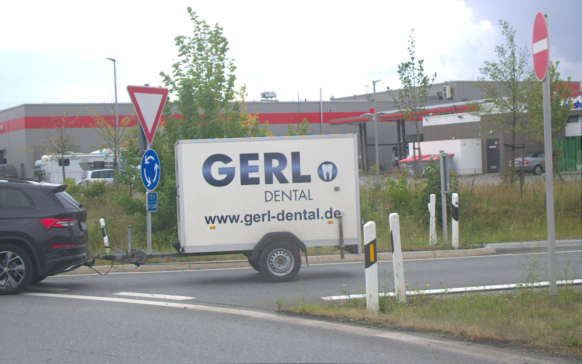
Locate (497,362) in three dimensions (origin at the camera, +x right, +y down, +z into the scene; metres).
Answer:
(1.66, 1.45, 8.27)

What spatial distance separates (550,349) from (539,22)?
2887mm

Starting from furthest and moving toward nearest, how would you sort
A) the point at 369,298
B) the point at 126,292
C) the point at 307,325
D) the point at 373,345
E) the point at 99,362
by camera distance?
the point at 126,292
the point at 369,298
the point at 307,325
the point at 373,345
the point at 99,362

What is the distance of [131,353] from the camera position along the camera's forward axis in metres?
8.94

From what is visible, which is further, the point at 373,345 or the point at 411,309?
the point at 411,309

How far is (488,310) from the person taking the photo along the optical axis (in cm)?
1044

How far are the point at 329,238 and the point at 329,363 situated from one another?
678 cm

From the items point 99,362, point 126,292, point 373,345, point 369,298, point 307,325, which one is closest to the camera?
point 99,362

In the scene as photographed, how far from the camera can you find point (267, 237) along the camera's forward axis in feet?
48.8

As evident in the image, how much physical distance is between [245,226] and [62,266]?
8.64 feet

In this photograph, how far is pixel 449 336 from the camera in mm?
9451

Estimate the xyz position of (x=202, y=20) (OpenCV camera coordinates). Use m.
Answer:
(-2.77, -5.04, 33.42)

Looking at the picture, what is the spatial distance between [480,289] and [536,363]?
4.69 metres

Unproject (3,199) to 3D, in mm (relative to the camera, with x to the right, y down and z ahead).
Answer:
(-3964, 293, 14418)

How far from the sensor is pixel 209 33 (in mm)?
33444

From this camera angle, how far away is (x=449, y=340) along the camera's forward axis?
9.28 m

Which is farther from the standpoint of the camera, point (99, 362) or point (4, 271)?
point (4, 271)

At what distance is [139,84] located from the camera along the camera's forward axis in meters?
17.8

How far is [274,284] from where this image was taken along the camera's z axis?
14.5 m

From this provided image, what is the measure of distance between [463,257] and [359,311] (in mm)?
7048

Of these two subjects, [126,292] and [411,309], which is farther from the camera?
[126,292]

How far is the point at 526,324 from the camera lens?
9592 millimetres

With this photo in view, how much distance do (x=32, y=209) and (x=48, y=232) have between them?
46 cm
